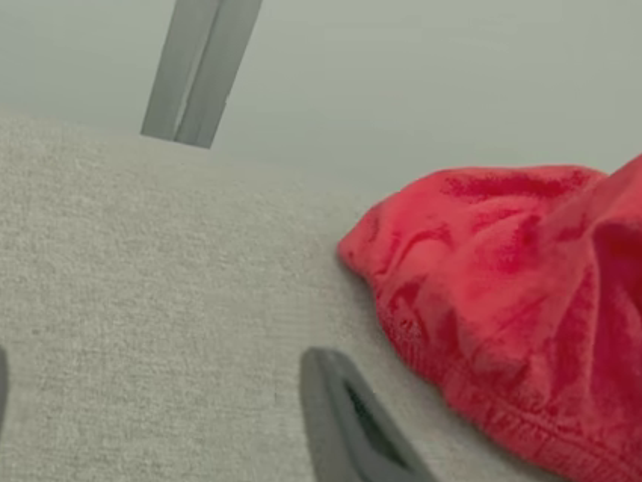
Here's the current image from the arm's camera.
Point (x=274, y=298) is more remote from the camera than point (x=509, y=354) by 5cm.
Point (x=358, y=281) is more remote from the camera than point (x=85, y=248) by 6cm.
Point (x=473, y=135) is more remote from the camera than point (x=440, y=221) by 54cm.
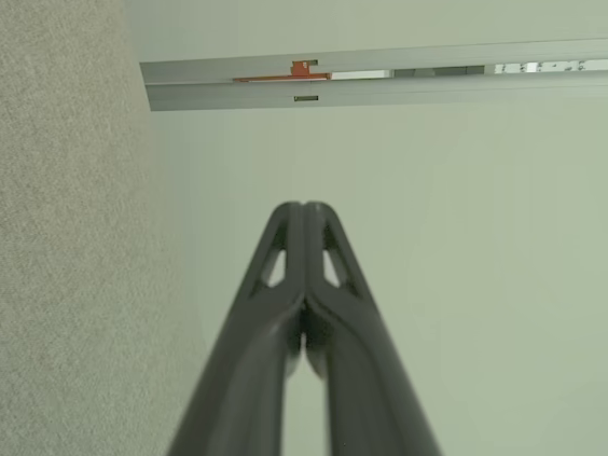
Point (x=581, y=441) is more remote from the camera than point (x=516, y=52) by 53cm.
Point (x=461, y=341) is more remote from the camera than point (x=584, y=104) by 29cm.
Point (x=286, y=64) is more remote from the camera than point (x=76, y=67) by 43cm.
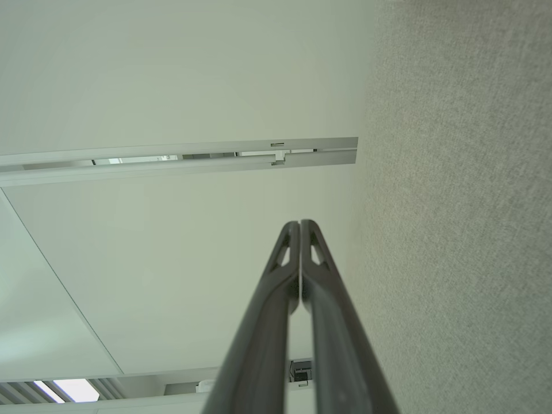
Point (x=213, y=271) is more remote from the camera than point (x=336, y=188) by 17cm.
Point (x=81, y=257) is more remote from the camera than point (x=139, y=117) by 23cm.
